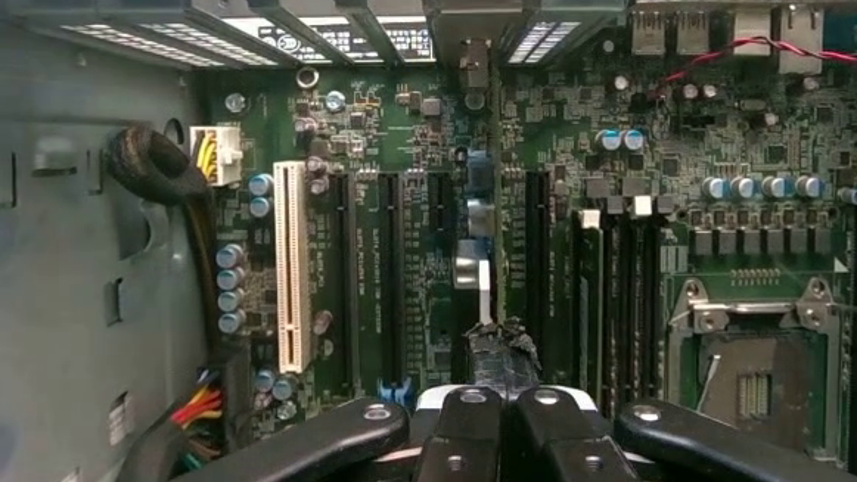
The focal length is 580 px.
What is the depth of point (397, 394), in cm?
23.9
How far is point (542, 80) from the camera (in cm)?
24.5
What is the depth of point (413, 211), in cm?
24.7
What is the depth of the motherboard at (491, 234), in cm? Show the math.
True size: about 27.4 cm
Edge pixels: (219, 221), (852, 252)
Size in pixels = sqrt((852 - 219)^2 + (252 - 221)^2) = 634 px
Depth = focal length * true size / size in pixels = 580 * 27.4 / 634 = 25.1 cm
